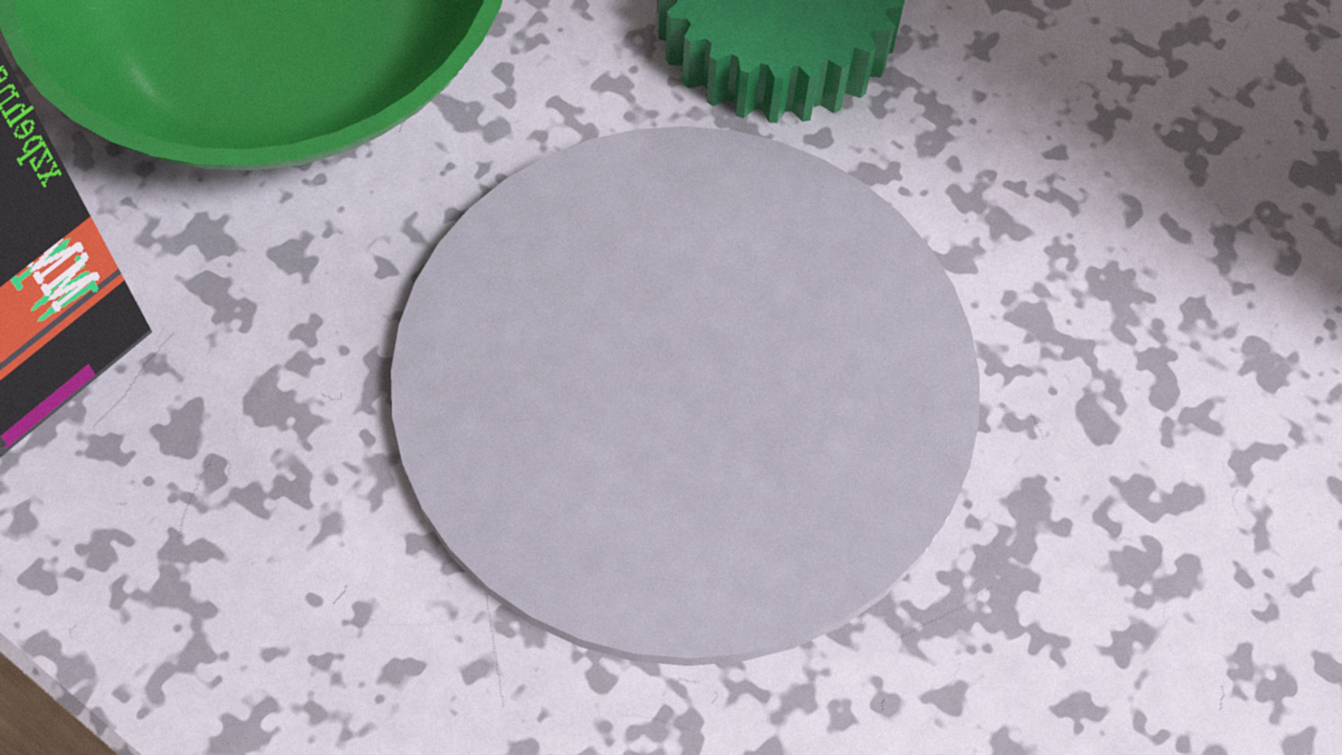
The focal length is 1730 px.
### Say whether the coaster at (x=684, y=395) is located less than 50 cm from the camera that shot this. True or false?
True

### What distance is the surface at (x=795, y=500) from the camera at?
26.7 cm

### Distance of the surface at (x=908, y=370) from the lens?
27.7 cm

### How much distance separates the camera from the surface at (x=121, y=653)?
25.8 cm

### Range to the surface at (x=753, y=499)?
26.7 cm

